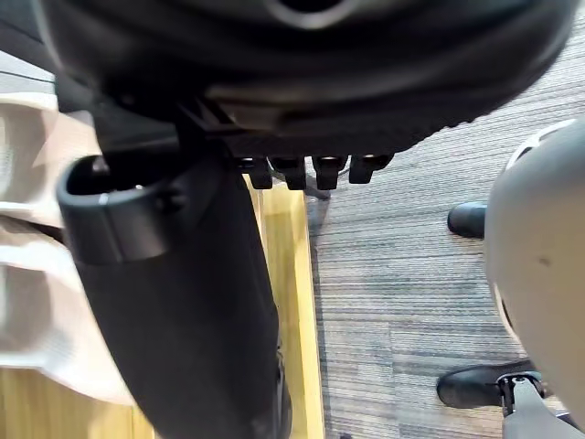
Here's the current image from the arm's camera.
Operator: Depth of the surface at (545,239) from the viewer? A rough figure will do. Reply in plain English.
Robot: Roughly 145 mm from the viewpoint.
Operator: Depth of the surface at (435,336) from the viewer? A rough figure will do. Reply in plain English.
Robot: Roughly 510 mm from the viewpoint.
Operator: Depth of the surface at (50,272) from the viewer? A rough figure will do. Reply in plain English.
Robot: Roughly 156 mm from the viewpoint.
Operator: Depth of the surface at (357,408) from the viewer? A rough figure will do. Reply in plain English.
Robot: Roughly 550 mm from the viewpoint.
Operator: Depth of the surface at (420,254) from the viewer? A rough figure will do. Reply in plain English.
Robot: Roughly 528 mm from the viewpoint.
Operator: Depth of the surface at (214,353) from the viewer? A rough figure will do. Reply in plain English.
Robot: Roughly 55 mm from the viewpoint.
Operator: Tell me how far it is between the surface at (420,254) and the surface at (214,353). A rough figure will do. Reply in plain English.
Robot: I'd say 537 mm.
